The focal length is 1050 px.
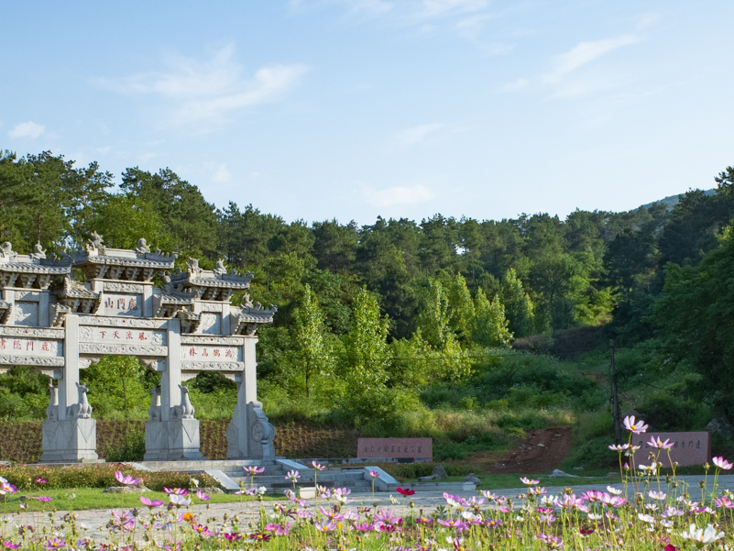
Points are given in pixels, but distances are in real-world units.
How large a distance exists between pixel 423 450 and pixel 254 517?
55.9 ft

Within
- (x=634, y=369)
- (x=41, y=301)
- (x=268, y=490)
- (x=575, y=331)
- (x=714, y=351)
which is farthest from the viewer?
(x=575, y=331)

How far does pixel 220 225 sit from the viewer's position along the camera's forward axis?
54.6 metres

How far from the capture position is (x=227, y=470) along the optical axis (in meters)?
23.0

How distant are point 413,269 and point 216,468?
38.2m

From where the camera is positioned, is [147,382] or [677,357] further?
[147,382]

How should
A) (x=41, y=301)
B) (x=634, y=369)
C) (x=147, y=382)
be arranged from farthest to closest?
(x=634, y=369) > (x=147, y=382) > (x=41, y=301)

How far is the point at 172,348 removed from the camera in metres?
24.6

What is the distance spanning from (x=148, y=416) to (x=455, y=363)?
2023 cm

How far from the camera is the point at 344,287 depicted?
49245mm

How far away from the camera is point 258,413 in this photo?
24.9 m

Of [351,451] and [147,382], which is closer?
[351,451]

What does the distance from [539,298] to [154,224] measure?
32677 mm

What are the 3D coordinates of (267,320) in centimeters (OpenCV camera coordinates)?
(-247, 112, 2599)

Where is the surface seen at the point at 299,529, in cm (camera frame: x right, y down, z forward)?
(-43, 163, 665)

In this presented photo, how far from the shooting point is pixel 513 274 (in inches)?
2561

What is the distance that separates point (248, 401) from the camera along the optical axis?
2534 centimetres

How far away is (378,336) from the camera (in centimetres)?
3532

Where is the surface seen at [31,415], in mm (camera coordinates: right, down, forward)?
(-10154, 4254, 31635)

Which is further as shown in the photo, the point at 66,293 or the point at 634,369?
the point at 634,369

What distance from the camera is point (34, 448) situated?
2702 centimetres

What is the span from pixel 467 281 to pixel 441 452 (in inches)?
1573

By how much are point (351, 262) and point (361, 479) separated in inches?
1377
